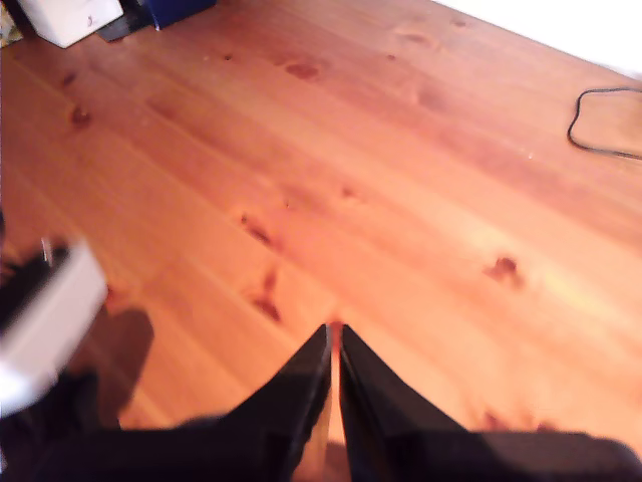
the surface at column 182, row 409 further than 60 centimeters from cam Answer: no
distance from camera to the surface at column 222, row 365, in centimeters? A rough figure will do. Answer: about 32 centimeters
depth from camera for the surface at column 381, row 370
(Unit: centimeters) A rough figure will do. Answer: about 10 centimeters
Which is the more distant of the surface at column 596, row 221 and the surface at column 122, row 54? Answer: the surface at column 122, row 54
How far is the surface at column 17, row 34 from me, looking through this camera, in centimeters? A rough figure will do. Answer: about 56 centimeters
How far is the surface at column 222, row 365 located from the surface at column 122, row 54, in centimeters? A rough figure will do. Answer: about 41 centimeters
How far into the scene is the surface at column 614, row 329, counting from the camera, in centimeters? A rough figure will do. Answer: about 33 centimeters
